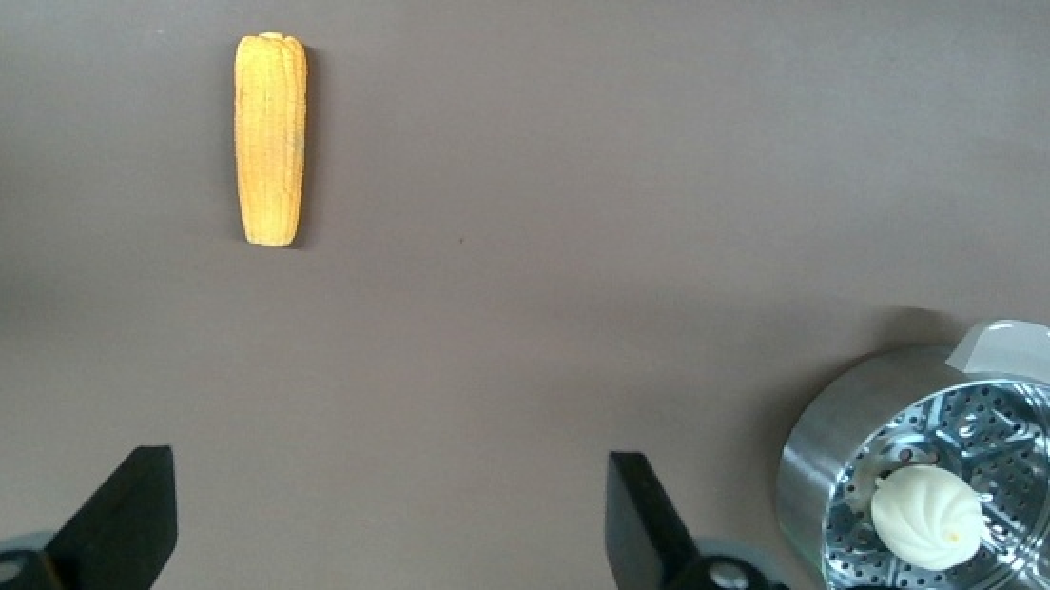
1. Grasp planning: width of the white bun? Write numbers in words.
Eight centimetres.
